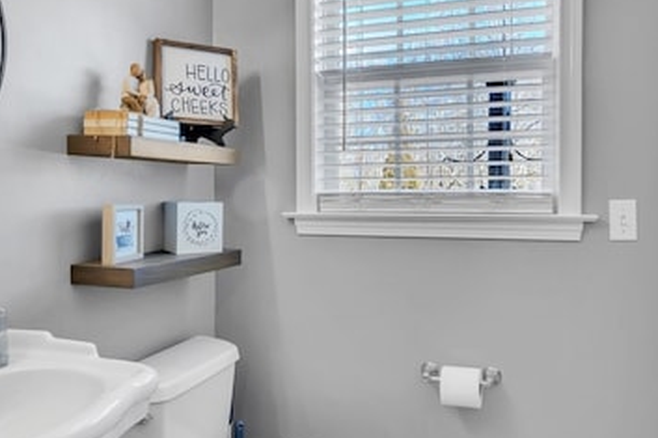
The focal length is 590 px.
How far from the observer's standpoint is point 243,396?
82.5 inches

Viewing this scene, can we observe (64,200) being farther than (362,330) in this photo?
No

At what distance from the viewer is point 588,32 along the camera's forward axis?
1620mm

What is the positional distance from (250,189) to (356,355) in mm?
664

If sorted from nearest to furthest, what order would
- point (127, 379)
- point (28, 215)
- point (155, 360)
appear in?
point (127, 379) → point (28, 215) → point (155, 360)

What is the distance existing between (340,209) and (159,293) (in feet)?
2.03

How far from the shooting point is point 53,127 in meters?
1.48

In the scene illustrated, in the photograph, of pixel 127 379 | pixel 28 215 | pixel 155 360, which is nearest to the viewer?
pixel 127 379

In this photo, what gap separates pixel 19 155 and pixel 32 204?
0.39 ft

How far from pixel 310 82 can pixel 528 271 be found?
3.00ft

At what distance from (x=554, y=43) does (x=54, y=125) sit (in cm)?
138

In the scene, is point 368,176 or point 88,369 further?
point 368,176

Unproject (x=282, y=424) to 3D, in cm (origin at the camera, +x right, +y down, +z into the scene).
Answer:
(-16, 70, 205)

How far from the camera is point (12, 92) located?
4.51ft

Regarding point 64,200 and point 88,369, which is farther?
point 64,200

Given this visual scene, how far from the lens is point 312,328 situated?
199 centimetres

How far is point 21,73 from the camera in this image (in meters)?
1.40

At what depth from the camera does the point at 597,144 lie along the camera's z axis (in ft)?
5.34

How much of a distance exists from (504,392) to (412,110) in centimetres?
90

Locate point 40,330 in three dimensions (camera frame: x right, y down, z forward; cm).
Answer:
(-68, 26, 144)

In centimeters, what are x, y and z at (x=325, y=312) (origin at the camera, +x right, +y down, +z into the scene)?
(-1, 31, 197)

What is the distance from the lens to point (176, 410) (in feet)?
5.17

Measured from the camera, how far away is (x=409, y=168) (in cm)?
185
